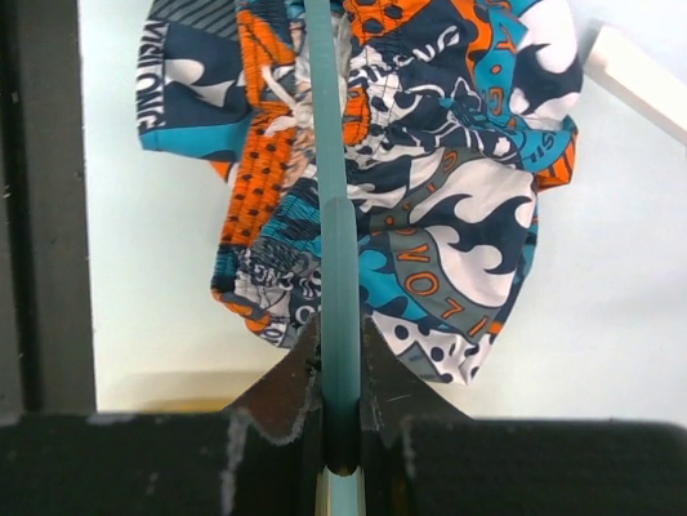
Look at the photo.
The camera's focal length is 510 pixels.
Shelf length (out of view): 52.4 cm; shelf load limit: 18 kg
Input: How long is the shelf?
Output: The shelf is 52.4 cm long.
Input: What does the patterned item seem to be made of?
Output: Thin woven fabric
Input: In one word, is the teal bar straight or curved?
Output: Straight
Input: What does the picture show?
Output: A crumpled, colourful patterned garment lies on a white surface, seen past a long teal bar and dark gripper parts.
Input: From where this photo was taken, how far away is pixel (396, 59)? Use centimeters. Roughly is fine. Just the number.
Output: 26
